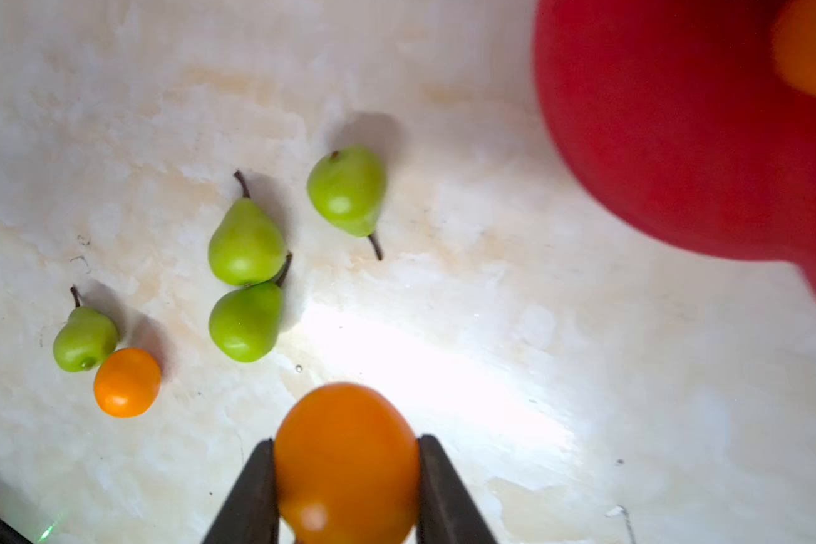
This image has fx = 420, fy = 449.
* **claw alignment to the pear at pixel <245, 242> (mm):** 42 to the left, then 1 up
* **Up/down (gripper camera) from the gripper axis to the orange at pixel <345, 448>:** up
* **TCP to the pear at pixel <245, 242> along tool axis (mm):** 92
* **the red scalloped fruit bowl at pixel <746, 169> left-right offset from the fingertips (mm):** 106 to the right
* **forward gap from the gripper tips along the tool axis to the red scalloped fruit bowl at pixel <746, 169> (mm):** 42
